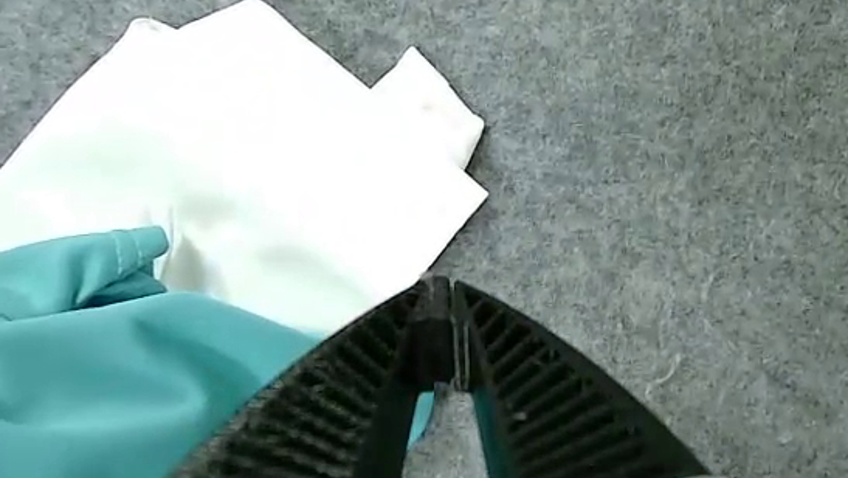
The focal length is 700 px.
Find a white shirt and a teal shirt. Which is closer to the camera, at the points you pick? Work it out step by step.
White shirt: pixel (262, 160), depth: about 23.4 cm
Teal shirt: pixel (110, 393), depth: about 17.4 cm
Compare the depths: 17.4 < 23.4
Answer: teal shirt
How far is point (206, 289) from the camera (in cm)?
23.0
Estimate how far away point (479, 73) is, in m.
0.246
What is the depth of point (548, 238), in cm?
24.7
